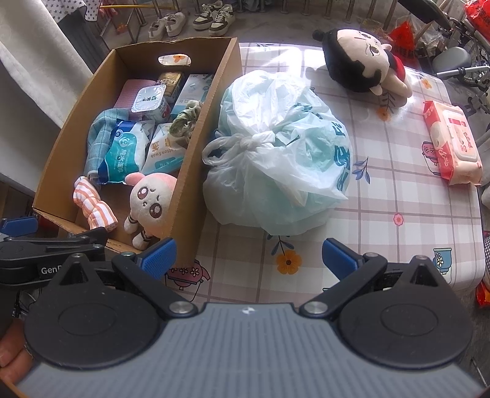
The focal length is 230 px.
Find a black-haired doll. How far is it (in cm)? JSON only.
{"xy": [361, 61], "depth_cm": 31.6}
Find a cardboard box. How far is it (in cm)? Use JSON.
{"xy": [208, 129], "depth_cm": 28.2}
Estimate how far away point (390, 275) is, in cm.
7.4
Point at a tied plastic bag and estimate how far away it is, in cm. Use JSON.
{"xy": [282, 153], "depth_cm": 20.1}
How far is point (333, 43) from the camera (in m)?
0.336
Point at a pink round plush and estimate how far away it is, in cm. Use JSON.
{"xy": [152, 199], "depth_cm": 28.1}
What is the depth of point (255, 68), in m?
0.438
